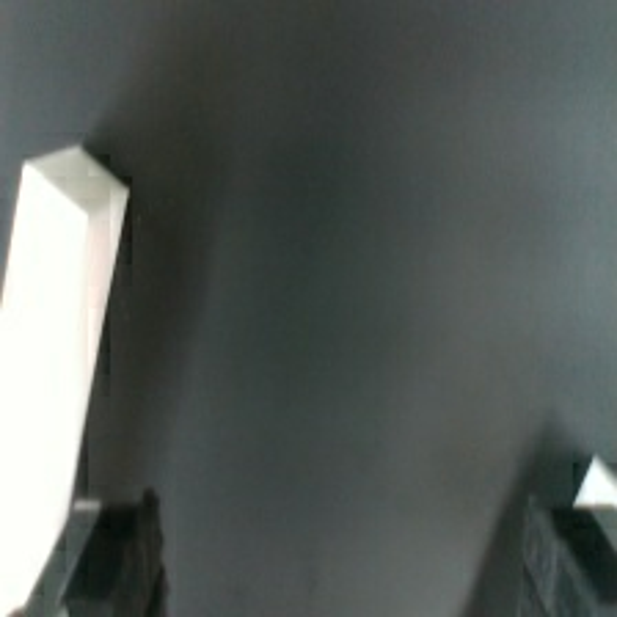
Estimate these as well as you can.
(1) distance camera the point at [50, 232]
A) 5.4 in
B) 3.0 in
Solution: A) 5.4 in
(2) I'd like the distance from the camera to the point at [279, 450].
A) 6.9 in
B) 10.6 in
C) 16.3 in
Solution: A) 6.9 in
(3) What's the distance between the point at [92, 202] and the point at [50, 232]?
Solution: 0.5 in.
